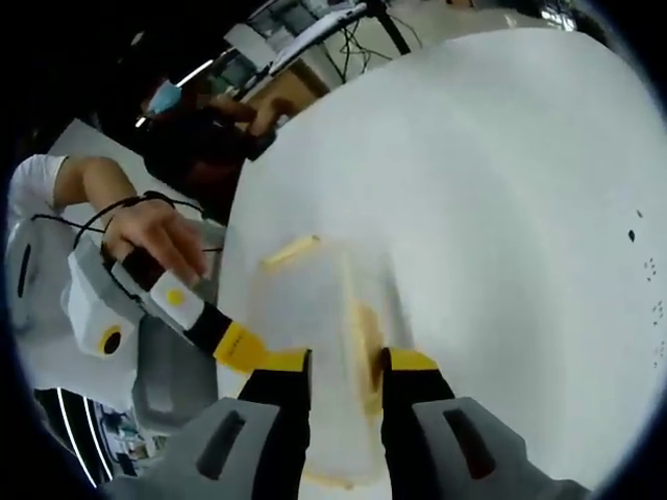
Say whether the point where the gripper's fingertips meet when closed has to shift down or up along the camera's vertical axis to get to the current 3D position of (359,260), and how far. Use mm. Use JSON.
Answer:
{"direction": "up", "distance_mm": 48}

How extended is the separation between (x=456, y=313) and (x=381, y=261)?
8.7cm

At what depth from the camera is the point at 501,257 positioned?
0.514 feet

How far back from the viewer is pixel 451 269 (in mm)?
177

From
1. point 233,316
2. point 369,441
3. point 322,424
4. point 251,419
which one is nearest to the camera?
point 251,419

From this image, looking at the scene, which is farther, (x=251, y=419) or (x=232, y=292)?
(x=232, y=292)

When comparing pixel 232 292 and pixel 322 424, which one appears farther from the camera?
pixel 232 292

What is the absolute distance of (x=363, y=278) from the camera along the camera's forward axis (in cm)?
21.8

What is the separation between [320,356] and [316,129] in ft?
1.266

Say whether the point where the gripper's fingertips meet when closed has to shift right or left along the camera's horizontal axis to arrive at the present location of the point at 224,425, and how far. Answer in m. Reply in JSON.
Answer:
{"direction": "left", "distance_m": 0.045}

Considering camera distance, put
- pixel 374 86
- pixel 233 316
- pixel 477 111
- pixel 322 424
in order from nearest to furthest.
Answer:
pixel 322 424
pixel 477 111
pixel 233 316
pixel 374 86

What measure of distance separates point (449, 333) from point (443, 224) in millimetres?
101

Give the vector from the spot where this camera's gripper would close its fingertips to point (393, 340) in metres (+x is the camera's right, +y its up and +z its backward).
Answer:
(0.033, -0.021, -0.052)

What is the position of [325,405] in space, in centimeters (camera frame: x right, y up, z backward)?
(-1.7, -15.1, -18.2)

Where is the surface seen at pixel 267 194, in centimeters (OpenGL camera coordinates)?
(-13.3, 10.5, -36.6)

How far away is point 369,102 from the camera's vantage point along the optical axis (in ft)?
1.100

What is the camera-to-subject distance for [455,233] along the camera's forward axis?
18.6cm

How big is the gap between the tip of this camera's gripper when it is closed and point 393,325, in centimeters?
6.7

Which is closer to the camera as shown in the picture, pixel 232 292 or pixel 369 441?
pixel 369 441

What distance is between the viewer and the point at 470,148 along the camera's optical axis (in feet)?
0.678

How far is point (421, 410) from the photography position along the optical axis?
0.052 meters

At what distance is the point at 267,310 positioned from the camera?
26.2 cm

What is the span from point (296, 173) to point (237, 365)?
0.299 meters

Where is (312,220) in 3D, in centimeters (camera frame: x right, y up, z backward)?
(-3.9, 4.3, -28.2)

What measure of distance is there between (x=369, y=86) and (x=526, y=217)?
396 mm

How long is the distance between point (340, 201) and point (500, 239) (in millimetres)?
188

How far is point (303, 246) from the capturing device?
269mm
